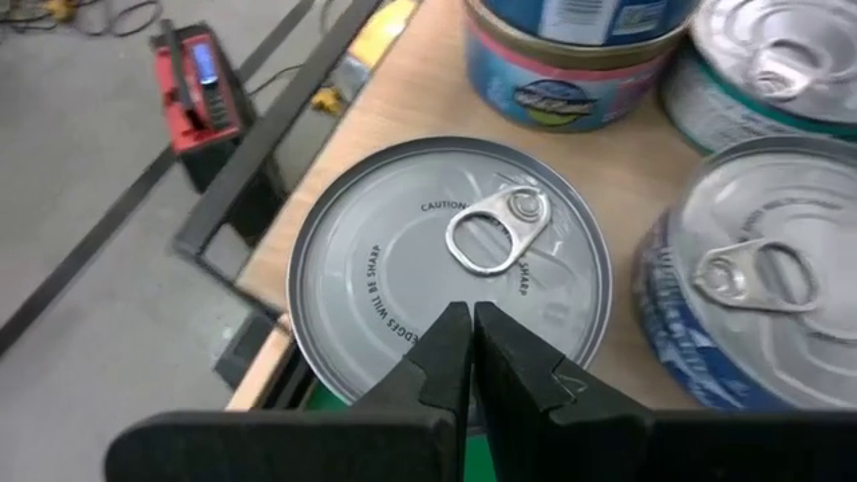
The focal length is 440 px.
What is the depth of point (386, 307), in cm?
11.5
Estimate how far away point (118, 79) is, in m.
1.580
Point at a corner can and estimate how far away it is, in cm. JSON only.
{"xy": [449, 273], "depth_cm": 11.9}
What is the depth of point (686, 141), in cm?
16.9
